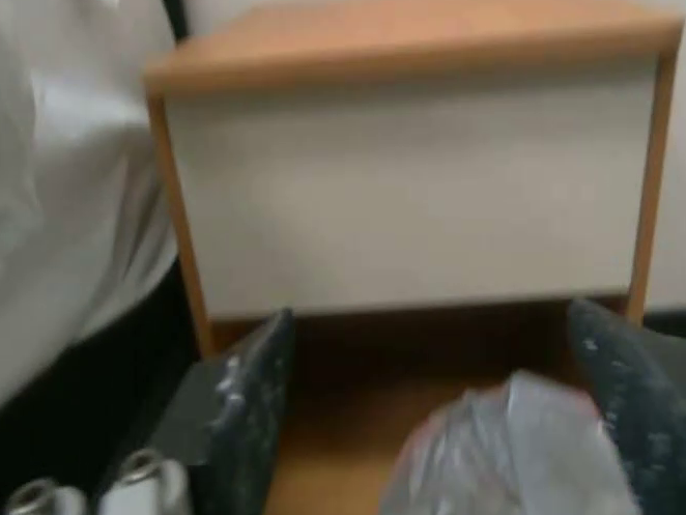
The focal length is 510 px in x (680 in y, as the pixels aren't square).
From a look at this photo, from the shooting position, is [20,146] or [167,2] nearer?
[20,146]

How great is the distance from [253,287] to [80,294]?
130 millimetres

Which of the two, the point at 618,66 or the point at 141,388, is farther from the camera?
the point at 141,388

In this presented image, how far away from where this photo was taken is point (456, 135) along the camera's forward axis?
1.258ft

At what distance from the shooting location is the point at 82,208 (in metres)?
0.406

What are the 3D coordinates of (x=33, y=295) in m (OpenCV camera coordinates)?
(-0.205, 0.020, 0.353)

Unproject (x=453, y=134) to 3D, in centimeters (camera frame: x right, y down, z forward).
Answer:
(8.5, -7.0, 38.4)

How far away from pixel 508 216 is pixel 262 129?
20.2 cm

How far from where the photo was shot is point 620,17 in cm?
34.8

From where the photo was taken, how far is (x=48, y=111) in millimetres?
390

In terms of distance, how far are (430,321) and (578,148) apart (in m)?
0.442

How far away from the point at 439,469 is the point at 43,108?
33.7 centimetres

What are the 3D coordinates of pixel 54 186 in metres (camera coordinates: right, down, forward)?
(-0.205, -0.037, 0.381)

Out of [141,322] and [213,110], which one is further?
[141,322]

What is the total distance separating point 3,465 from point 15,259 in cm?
11.0

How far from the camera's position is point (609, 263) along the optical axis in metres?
0.404

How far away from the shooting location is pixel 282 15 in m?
0.580

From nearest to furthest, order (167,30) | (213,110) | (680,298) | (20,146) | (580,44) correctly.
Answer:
1. (20,146)
2. (580,44)
3. (213,110)
4. (167,30)
5. (680,298)

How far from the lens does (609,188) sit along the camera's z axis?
382 mm

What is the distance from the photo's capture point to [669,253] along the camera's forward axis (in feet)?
2.453

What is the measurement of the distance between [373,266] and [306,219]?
0.064 meters

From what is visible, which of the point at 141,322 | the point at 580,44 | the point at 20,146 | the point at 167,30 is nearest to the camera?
the point at 20,146

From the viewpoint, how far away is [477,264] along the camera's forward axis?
16.53 inches
